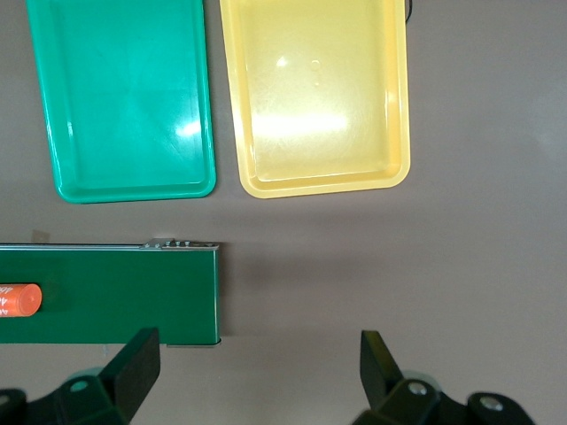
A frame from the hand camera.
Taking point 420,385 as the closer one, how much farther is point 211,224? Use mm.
463 mm
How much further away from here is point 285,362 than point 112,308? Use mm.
91 mm
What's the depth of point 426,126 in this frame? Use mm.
545 mm
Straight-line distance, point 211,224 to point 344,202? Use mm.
222 mm
